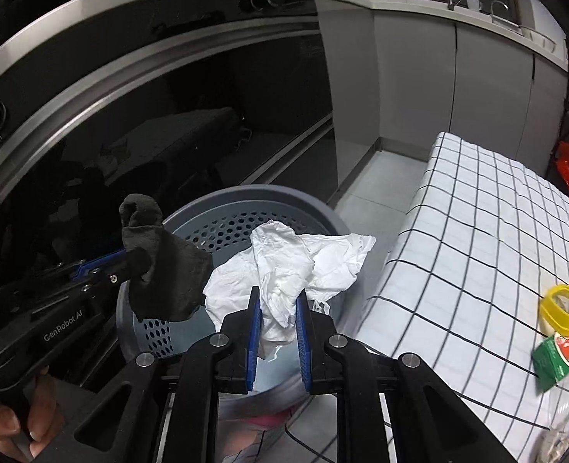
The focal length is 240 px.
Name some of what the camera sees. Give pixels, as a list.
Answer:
- green packet (553,360)
- yellow lid (561,309)

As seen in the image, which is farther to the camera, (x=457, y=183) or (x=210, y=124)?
(x=210, y=124)

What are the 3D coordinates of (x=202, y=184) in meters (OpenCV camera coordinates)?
(-0.136, -0.079, 0.375)

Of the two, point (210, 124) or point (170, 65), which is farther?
point (210, 124)

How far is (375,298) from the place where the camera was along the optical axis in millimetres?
199

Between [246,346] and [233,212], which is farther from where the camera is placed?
[233,212]

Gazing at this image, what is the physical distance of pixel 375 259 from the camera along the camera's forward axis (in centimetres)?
72.2

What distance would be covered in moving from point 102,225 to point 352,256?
31.7cm

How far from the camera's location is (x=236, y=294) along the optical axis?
0.13 m

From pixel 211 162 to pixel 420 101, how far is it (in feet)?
3.16

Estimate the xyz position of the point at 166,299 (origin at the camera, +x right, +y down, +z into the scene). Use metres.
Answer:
(-0.100, 0.057, 0.178)

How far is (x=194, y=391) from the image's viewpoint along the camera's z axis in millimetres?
51

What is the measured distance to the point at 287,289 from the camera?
11.9 cm

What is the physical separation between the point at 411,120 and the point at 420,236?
95.9 cm

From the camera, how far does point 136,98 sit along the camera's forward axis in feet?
0.74

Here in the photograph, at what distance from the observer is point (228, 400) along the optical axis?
5.40 inches

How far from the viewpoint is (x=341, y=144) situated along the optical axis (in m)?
0.75

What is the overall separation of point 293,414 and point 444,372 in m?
0.13
